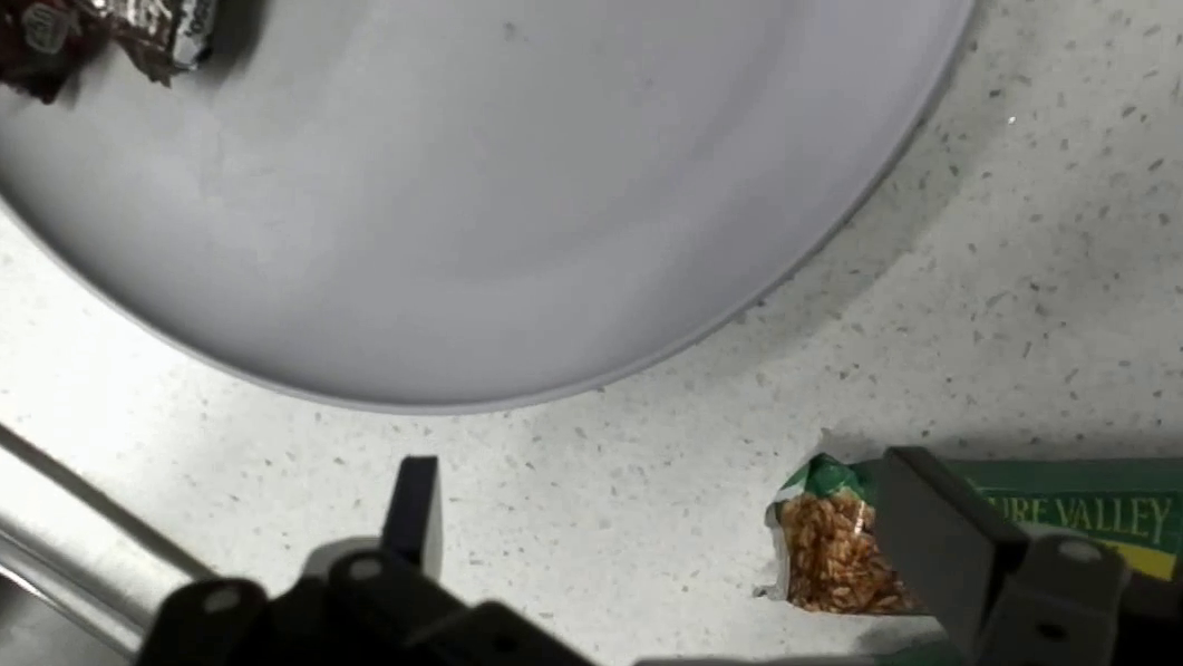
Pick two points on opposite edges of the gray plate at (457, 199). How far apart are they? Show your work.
Actual size ≈ 21.4 cm
Opposite edges: (9, 205), (853, 205)
Size in the image = 853 - 9 = 844 px
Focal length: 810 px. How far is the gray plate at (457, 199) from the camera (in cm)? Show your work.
Depth = focal length * actual size / size in the image = 810 * 21.4 / 844 = 20.5 cm
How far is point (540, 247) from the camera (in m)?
0.216
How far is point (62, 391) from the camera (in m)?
0.246
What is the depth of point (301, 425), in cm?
24.3
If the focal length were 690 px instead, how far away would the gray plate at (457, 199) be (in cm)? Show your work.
Depth = focal length * actual size / size in the image = 690 * 21.4 / 844 = 17.5 cm
